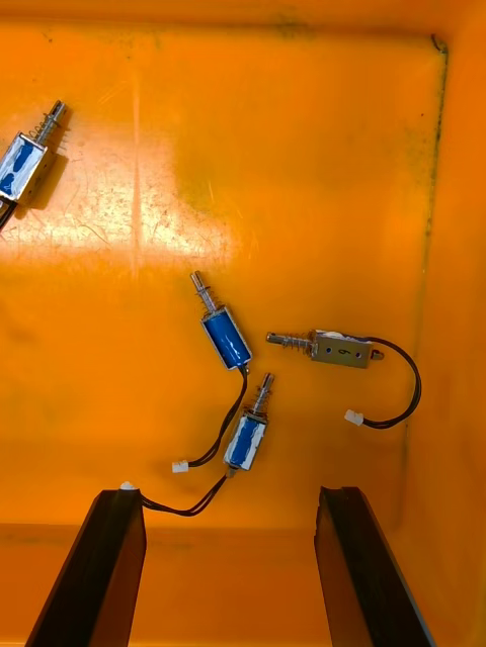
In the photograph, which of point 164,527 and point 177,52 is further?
point 164,527

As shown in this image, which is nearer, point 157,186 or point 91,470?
point 157,186

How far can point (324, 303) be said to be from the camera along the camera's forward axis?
211mm

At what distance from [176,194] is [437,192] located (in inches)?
5.30

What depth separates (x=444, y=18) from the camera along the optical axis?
18.4cm

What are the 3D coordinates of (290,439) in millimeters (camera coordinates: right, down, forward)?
(32, 71, 223)

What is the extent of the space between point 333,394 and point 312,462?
4.2cm

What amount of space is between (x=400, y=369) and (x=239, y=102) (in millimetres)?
163

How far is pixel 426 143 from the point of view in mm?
201

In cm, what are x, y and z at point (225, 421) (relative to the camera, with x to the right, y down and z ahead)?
(-0.5, 5.9, 21.8)

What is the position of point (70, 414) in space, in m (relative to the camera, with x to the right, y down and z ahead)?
(-0.090, 0.056, 0.219)

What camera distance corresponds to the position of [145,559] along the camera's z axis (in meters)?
0.210

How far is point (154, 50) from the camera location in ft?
0.632

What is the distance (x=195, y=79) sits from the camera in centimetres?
19.5

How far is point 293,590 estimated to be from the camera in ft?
0.634

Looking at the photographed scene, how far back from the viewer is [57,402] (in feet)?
0.714

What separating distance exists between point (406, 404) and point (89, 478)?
0.183 meters

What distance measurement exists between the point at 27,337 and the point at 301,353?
0.482 ft

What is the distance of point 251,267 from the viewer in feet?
0.683

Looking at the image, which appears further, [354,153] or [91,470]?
[91,470]
